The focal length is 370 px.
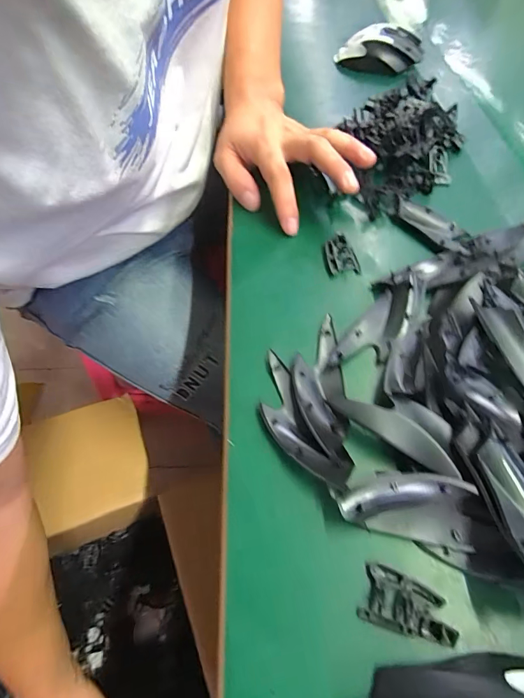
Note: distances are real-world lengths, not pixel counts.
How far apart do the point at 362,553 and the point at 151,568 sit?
20.11 inches

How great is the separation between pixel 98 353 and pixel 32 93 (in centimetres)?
33.3

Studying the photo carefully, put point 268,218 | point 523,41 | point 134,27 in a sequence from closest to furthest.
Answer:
point 134,27
point 268,218
point 523,41

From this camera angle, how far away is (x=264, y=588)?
0.649 feet

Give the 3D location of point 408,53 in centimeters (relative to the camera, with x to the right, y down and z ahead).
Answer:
(19.3, -38.9, 48.9)

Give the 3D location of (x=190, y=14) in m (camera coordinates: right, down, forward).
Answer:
(-0.056, -0.262, 0.290)

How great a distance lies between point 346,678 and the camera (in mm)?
174

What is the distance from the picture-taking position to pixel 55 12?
183 mm

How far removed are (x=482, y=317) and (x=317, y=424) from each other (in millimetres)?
130

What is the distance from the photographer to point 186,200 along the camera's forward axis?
1.439 ft

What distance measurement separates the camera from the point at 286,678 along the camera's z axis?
0.579 feet

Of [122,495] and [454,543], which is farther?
[122,495]

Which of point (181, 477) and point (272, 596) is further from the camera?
point (181, 477)

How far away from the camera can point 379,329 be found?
0.275 m

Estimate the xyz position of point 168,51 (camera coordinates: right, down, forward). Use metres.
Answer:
(-0.075, -0.238, 0.297)

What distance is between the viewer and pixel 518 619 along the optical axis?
18.2cm

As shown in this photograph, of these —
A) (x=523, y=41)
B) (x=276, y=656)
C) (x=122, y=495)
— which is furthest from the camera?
(x=523, y=41)

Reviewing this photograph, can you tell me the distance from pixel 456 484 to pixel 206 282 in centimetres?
39.3

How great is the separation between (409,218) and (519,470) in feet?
0.724

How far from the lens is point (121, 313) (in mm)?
451

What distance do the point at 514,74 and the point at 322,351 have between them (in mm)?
1206

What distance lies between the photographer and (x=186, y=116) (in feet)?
1.179
